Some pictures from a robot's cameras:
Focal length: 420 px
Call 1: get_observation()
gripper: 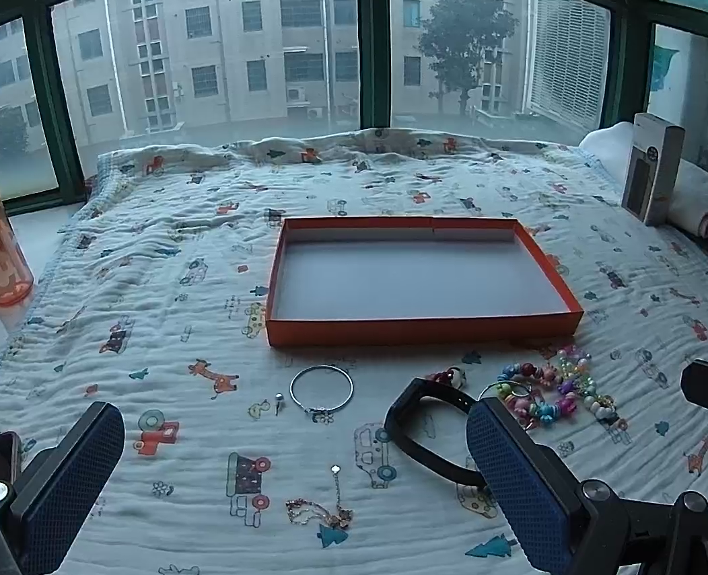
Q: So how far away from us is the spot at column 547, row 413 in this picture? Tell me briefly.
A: About 29.6 centimetres from the camera.
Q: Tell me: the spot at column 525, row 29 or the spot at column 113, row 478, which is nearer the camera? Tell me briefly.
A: The spot at column 113, row 478.
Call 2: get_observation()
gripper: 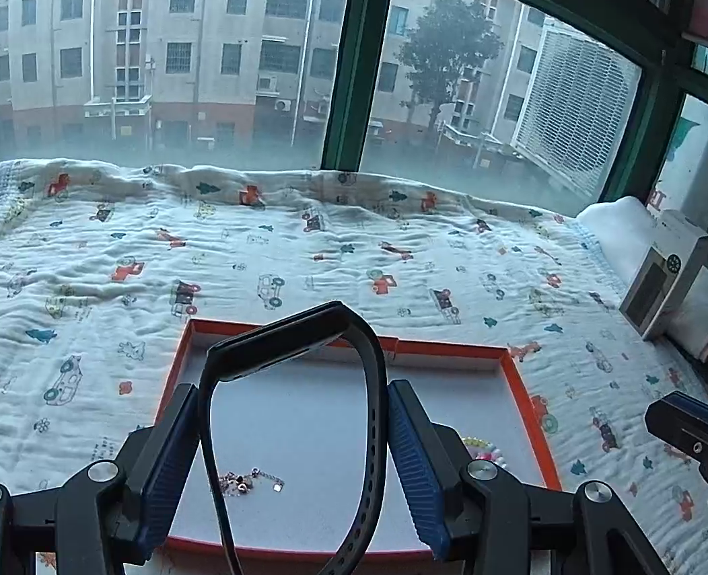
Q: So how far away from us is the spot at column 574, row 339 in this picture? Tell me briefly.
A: About 48.4 centimetres from the camera.
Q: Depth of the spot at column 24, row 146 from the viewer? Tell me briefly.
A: The camera is 46.1 centimetres from the spot at column 24, row 146.
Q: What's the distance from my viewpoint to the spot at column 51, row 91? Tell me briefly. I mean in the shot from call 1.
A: Looks like 54.9 centimetres.
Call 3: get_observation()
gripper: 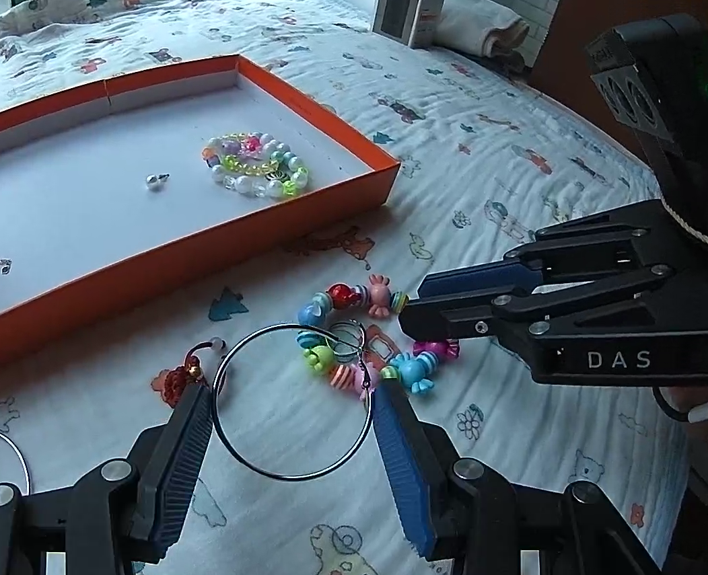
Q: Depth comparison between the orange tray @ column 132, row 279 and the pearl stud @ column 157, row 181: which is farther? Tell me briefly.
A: The pearl stud is farther.
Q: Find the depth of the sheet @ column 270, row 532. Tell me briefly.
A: Roughly 12.2 centimetres from the viewpoint.
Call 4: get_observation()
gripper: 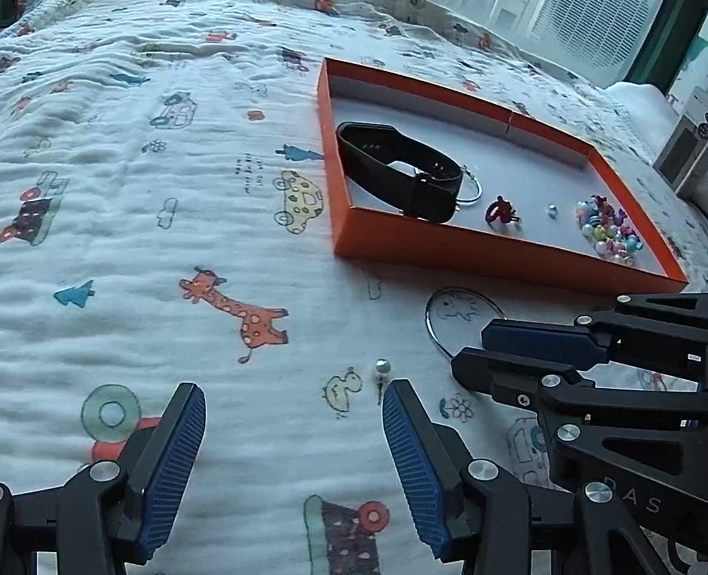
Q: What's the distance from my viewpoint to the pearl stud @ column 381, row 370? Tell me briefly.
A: It's about 16.3 centimetres away.
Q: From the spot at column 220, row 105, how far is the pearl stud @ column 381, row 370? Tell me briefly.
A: Roughly 21.9 centimetres in a straight line.
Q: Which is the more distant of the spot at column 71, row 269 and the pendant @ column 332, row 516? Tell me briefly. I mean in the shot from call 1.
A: the spot at column 71, row 269
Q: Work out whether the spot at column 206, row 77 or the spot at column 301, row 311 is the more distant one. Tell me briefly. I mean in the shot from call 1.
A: Farther: the spot at column 206, row 77
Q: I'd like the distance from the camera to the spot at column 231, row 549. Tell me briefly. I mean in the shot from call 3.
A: Looks like 11.5 centimetres.
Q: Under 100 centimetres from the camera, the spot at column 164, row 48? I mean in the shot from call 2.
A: yes
